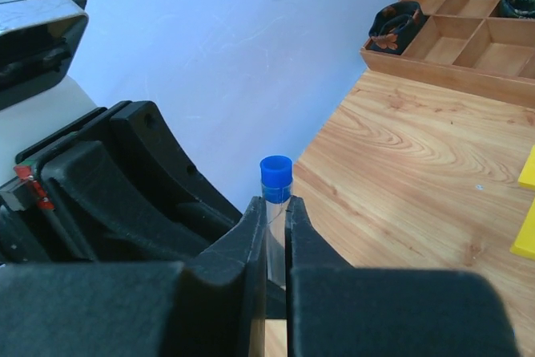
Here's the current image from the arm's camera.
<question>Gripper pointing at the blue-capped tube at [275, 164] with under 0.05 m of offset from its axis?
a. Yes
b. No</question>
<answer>a.</answer>
